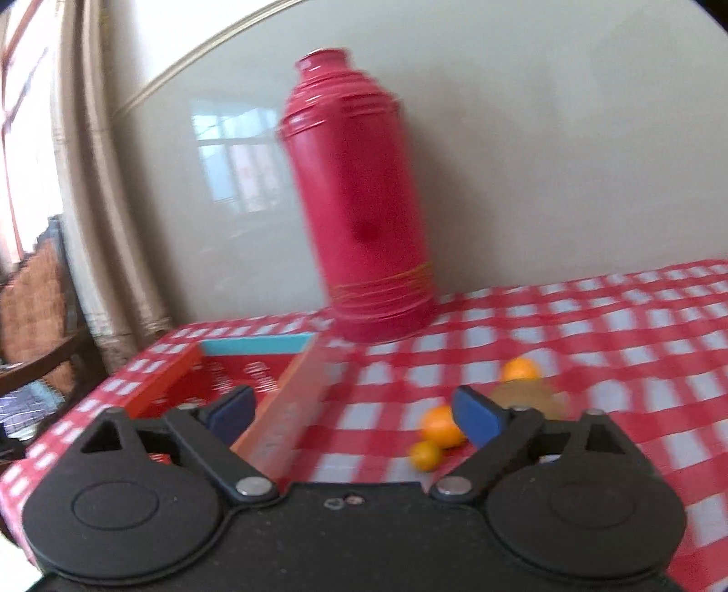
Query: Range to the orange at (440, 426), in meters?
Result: 0.227 m
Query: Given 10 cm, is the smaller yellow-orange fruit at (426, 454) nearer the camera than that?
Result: nope
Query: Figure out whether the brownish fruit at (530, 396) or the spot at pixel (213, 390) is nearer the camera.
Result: the brownish fruit at (530, 396)
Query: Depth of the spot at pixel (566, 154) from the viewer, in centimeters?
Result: 38.8 cm
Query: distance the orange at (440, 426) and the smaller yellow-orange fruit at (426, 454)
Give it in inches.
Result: 0.9 in
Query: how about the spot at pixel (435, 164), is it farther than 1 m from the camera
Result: nope
